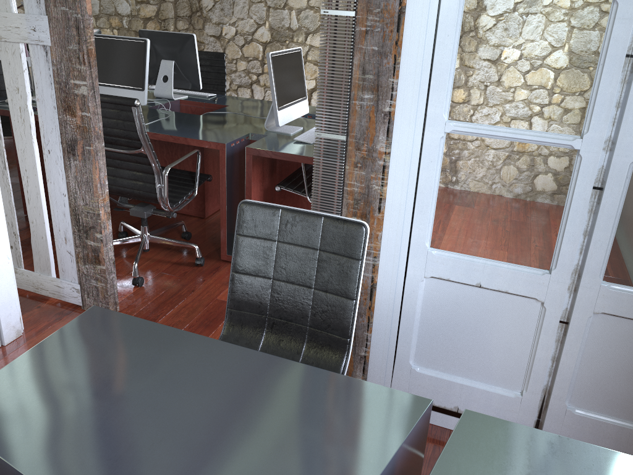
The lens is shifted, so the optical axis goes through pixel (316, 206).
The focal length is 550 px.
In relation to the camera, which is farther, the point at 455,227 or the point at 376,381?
the point at 376,381

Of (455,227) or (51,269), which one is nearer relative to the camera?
(455,227)

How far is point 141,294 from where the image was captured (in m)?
2.92

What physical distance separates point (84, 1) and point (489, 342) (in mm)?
2036

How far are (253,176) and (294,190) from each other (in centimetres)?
26

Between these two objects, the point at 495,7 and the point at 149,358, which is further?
the point at 495,7

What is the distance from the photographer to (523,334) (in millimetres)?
1898

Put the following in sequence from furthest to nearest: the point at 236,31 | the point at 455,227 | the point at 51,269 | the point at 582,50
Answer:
the point at 236,31, the point at 51,269, the point at 455,227, the point at 582,50

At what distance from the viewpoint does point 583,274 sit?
1743mm

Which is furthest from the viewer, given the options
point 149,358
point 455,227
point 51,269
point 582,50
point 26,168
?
point 51,269

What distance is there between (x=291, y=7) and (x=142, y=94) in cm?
188

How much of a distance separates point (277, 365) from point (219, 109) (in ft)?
9.14

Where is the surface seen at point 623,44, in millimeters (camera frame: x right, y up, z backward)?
(842, 446, -1501)

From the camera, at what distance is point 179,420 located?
119cm

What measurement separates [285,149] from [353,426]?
6.46 feet

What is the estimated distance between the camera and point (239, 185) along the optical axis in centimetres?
329

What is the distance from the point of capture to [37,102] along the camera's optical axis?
95.2 inches

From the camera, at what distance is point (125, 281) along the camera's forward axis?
3.03m

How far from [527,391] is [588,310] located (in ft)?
1.27

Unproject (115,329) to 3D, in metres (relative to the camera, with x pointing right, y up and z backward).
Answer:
(-0.55, -0.33, -1.49)

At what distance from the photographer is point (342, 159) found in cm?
190

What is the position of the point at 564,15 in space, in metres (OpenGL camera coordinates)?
(0.70, 0.54, -1.54)

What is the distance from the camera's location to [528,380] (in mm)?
1937
